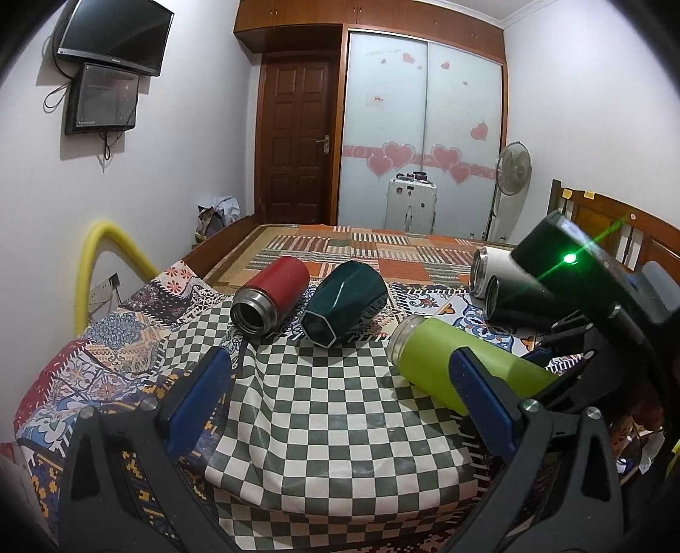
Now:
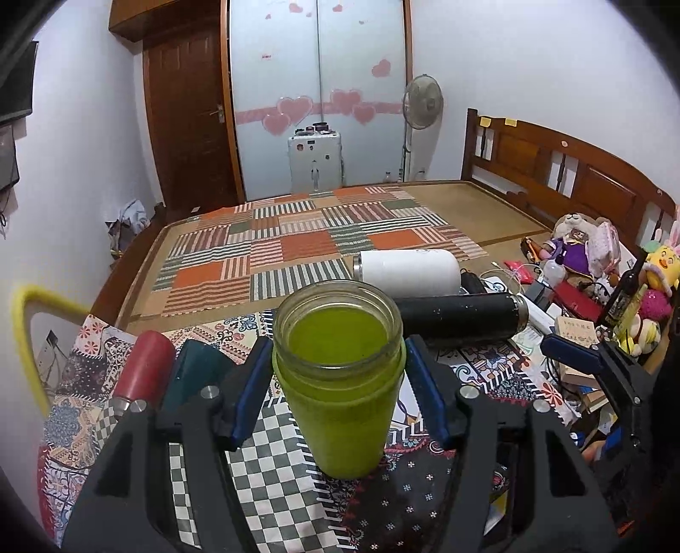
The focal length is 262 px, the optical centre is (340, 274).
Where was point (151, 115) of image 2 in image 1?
[260, 126]
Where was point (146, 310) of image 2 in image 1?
[236, 281]
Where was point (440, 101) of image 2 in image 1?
[528, 171]
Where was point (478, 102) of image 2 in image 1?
[561, 175]
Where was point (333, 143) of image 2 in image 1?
[430, 193]
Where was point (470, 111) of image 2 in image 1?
[554, 182]
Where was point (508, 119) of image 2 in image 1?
[587, 192]
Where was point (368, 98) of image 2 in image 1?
[465, 159]
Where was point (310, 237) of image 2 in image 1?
[405, 264]
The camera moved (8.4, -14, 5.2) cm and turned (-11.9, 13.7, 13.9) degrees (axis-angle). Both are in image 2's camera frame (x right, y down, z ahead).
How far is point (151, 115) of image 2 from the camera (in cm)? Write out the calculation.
Same point in image 1: (260, 126)
Lens distortion: too large to triangulate
Depth ≈ 171.8 cm
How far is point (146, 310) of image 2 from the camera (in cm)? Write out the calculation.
Same point in image 1: (236, 281)
Lens distortion: too large to triangulate
Depth ≈ 63.7 cm
